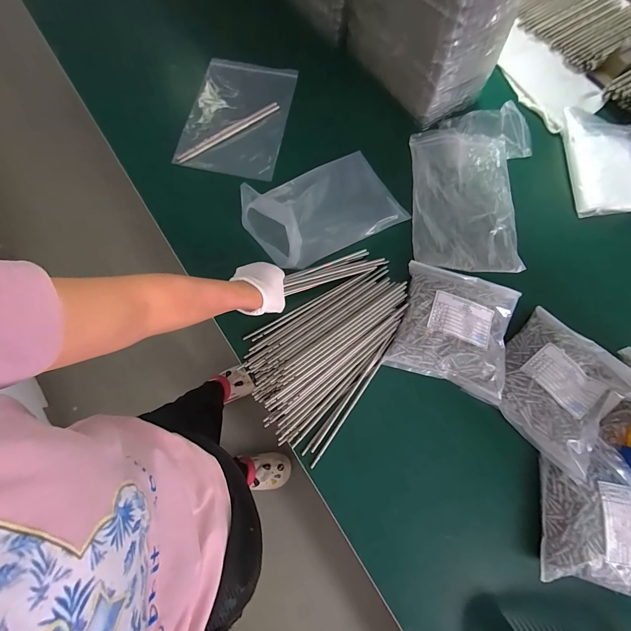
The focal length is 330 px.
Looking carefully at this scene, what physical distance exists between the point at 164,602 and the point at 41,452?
187mm

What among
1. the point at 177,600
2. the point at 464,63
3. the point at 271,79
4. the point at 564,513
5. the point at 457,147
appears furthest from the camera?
the point at 271,79

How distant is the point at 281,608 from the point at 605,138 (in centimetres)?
180.8

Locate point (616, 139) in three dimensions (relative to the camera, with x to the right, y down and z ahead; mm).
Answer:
(563, -328, 624)

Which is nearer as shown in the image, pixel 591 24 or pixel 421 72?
pixel 421 72

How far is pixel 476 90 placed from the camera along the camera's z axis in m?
0.668

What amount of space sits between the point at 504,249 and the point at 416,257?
15.7 cm

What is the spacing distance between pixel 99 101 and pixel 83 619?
1.644 metres

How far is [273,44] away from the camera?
89.5 centimetres

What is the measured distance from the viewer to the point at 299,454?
1.660 feet

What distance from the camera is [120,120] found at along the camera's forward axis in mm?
1349

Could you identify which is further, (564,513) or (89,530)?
(564,513)

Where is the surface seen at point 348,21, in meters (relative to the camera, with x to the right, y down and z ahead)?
(0.068, -0.599, 0.682)

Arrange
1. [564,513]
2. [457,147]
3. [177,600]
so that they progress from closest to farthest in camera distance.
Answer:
[177,600] → [564,513] → [457,147]

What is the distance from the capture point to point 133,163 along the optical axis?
57.63 inches

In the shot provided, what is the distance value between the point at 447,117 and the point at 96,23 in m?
1.192

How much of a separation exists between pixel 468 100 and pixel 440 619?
2.947ft

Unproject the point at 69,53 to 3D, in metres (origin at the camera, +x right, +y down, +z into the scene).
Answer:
(-0.852, -0.906, 1.157)

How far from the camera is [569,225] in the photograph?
0.677 m

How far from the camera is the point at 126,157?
4.724ft

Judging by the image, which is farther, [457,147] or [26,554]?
[457,147]

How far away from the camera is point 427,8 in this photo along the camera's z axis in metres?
0.523

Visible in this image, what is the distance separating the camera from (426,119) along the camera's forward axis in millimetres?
670
